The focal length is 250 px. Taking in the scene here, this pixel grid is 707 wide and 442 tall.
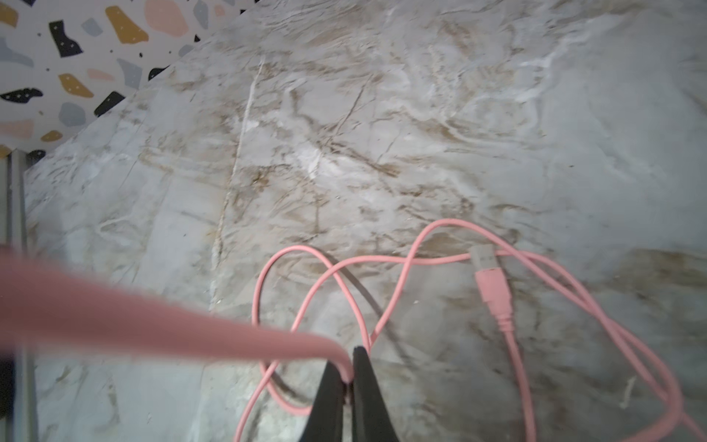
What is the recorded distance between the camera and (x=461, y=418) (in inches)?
5.39

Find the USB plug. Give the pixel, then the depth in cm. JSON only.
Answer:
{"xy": [493, 291], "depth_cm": 16.1}

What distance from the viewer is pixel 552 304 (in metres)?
0.15

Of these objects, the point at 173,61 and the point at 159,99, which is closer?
the point at 159,99

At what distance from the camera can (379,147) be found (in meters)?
0.23

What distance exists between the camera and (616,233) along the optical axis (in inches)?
6.28

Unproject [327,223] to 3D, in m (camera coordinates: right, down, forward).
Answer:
(-0.017, 0.004, 0.211)

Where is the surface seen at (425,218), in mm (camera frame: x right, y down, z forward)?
(60, 0, 193)

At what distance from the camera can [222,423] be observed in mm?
162

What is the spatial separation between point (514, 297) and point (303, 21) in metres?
0.43

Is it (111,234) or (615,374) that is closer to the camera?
(615,374)

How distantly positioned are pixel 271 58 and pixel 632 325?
431 mm

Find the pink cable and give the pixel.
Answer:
(421, 260)

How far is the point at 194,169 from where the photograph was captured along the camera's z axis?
0.28m

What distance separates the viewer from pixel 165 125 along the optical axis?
33.4 cm

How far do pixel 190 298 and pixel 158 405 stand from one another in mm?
70

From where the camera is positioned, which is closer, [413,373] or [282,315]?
[413,373]

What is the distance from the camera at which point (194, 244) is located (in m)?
0.23

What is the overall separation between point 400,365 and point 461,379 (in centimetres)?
3.5
